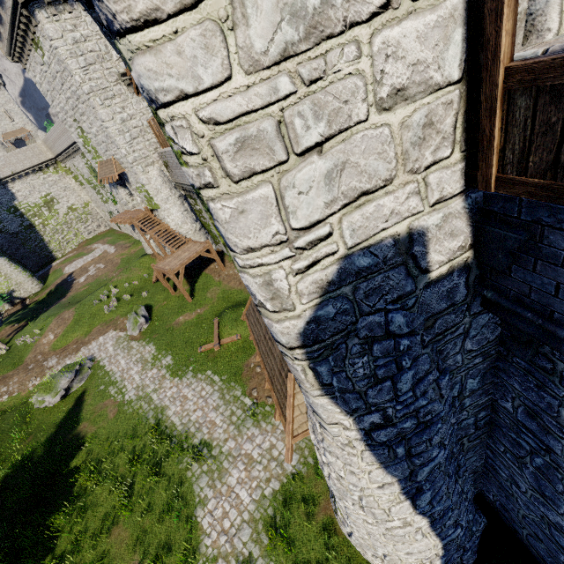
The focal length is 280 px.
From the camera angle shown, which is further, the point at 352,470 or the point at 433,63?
the point at 352,470

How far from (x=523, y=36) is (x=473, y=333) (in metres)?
3.59

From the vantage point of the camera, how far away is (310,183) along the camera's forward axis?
244 cm

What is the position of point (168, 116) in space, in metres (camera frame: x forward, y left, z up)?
(2.04, 0.82, 1.19)

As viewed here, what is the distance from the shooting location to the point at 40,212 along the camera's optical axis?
45.5 m

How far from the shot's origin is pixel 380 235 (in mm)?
2934

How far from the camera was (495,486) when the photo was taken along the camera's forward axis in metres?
7.36

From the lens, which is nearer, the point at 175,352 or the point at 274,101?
the point at 274,101

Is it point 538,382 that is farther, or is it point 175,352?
point 175,352

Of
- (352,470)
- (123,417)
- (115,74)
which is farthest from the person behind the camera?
(115,74)

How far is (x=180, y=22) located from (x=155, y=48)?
8.7 inches

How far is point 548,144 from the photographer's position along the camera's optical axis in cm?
213

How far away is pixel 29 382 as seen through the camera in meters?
21.9

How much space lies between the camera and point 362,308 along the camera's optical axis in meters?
3.35

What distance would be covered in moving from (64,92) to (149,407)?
80.9 feet

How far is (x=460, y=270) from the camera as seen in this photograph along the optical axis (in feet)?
11.7

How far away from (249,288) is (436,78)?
99.9 inches

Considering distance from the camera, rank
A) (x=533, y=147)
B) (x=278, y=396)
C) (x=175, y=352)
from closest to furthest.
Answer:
(x=533, y=147)
(x=278, y=396)
(x=175, y=352)

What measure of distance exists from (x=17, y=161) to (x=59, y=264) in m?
16.4

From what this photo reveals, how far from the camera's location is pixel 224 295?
72.5ft

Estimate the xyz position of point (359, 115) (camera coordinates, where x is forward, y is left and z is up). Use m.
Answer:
(2.31, -0.63, 1.36)

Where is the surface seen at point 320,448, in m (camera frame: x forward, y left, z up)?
(5.80, -0.79, -3.42)

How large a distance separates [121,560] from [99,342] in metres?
16.8
